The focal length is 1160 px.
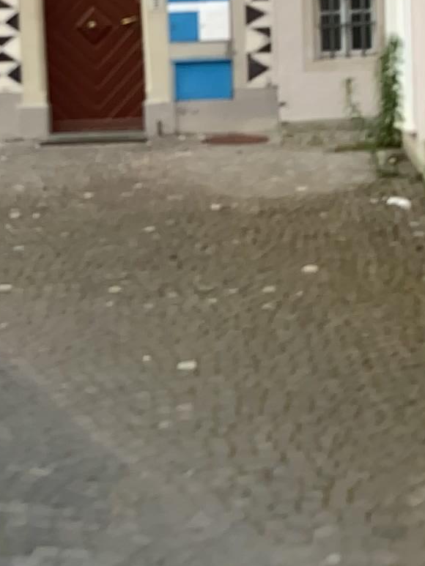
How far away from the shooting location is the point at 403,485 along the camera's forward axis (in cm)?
374

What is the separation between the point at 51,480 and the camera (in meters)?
3.74

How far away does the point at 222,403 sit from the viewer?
444 centimetres

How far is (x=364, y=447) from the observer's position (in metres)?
4.02

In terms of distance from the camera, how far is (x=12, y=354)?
4.99 meters

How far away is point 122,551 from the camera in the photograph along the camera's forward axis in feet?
10.8
